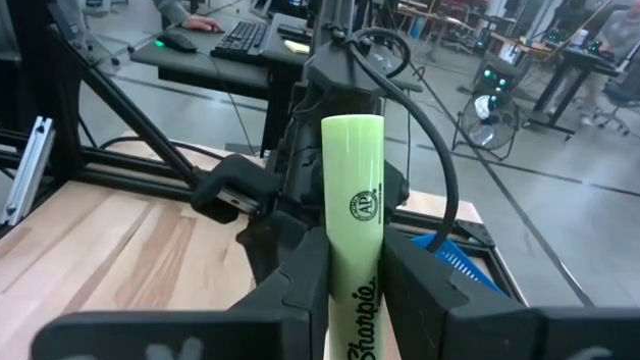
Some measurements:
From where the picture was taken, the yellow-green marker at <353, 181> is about nine centimetres away.
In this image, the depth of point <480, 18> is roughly four hundred fifty-nine centimetres.
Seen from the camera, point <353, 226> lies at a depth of nine centimetres.
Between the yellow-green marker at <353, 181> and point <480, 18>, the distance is five hundred fifty-one centimetres.
